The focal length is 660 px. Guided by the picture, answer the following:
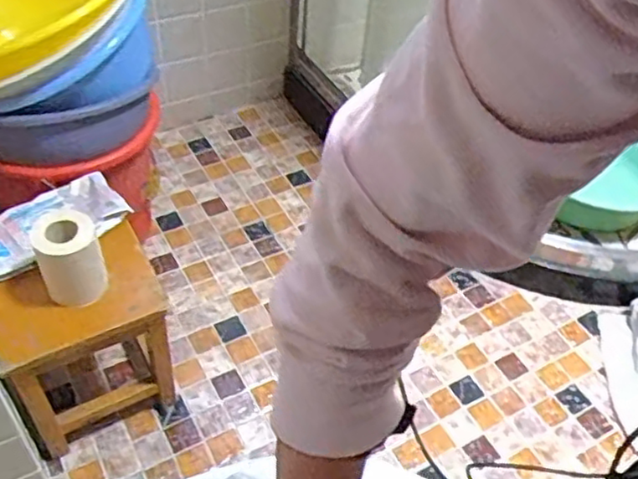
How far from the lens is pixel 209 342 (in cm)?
123.3

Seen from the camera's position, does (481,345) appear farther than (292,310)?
Yes

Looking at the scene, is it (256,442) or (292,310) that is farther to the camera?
(256,442)

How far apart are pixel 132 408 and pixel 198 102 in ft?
2.779

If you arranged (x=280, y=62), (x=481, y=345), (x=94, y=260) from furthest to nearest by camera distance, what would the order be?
1. (x=280, y=62)
2. (x=481, y=345)
3. (x=94, y=260)

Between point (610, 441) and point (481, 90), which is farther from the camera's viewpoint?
point (610, 441)

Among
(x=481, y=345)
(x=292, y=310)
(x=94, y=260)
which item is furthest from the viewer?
(x=481, y=345)

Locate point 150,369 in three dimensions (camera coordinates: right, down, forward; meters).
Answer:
(-0.298, 0.230, 1.173)

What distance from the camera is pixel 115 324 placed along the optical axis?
2.967 ft

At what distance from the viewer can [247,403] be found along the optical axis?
1.141 meters

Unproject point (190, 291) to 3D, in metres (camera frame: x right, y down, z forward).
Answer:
(-0.255, 0.104, 1.316)

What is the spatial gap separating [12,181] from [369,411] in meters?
0.879

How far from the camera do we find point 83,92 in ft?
3.367

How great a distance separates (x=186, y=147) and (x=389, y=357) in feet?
4.653

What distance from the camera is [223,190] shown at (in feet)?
5.074

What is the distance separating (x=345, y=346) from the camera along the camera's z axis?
355 mm

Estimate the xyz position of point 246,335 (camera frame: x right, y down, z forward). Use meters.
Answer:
(-0.136, 0.180, 1.244)

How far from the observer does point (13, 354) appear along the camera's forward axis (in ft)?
2.766

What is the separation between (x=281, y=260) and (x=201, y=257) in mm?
168

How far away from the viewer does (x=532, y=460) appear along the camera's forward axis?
3.526 feet

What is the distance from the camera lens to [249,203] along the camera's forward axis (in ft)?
4.948

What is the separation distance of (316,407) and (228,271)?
39.34 inches

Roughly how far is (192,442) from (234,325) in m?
0.246
